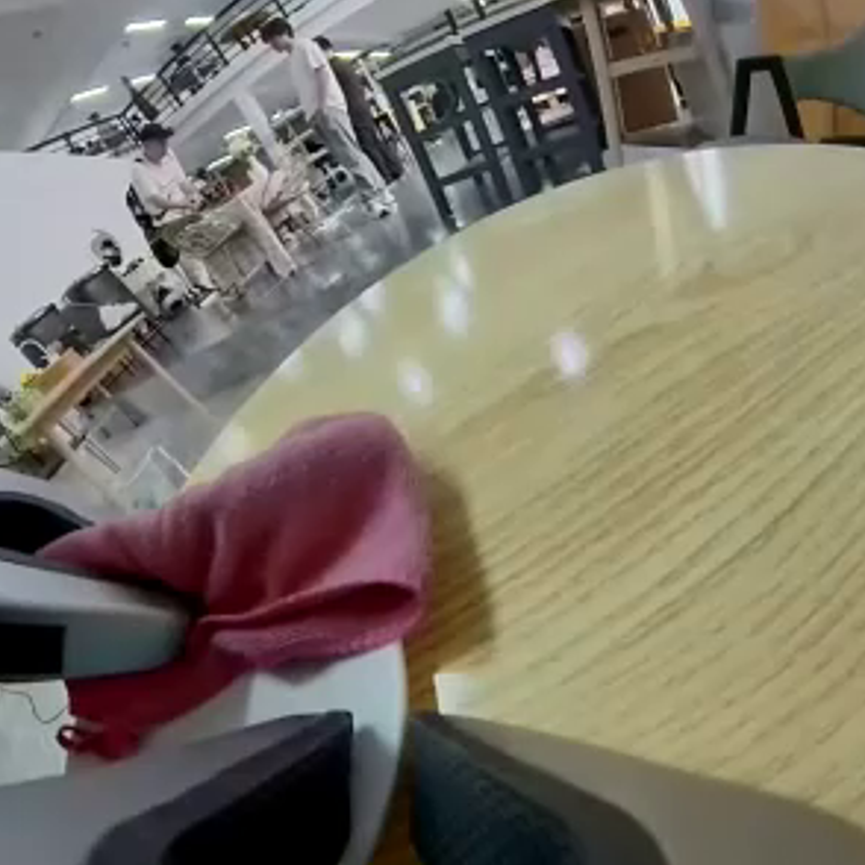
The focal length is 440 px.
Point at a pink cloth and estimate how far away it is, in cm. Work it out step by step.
Location: (298, 554)
Edges: (194, 489), (268, 665)
Span in the image = √((268 - 194)² + (665 - 489)²) = 191 px
Real span ≈ 6.4 cm
Distance = focal length · real span / span in the image = 440 · 6.4 / 191 = 14.7 cm
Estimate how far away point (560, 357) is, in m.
0.173
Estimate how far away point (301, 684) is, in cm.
13.4
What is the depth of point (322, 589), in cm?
13.3
